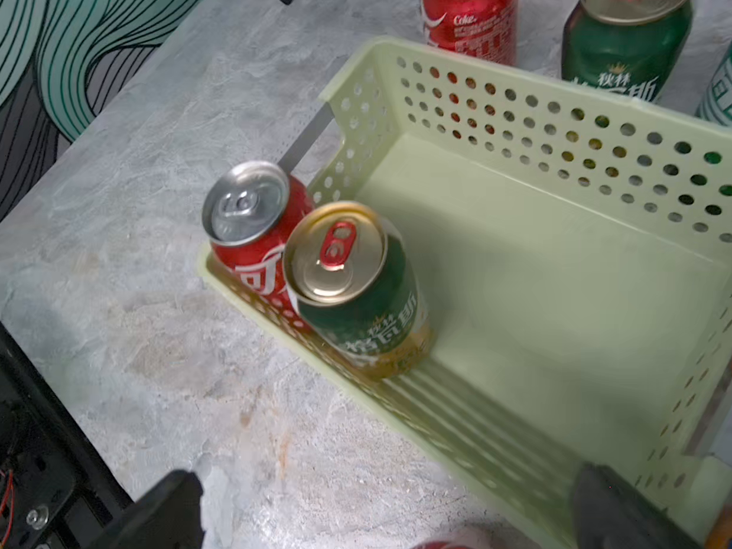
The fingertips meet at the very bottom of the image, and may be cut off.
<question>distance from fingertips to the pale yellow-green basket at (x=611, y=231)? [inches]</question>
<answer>About 11.0 in straight-line.</answer>
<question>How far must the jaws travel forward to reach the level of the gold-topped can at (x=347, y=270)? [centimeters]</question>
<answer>About 12.3 cm along the axis.</answer>
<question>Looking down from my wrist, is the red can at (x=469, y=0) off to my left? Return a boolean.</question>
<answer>False</answer>
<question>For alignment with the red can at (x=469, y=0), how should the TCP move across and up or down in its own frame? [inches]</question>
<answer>The in-plane displacement from the gripper axis to the red can at (x=469, y=0) amounts to 2.2 in to the right and 5.8 in up.</answer>
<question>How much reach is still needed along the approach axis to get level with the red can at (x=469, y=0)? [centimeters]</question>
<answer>26.1 cm from the fingertips.</answer>
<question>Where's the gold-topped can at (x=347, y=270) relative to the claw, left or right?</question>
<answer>left</answer>
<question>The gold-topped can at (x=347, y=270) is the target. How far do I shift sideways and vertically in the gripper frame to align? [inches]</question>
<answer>You'd move 0.7 in to the left and 0.8 in up.</answer>
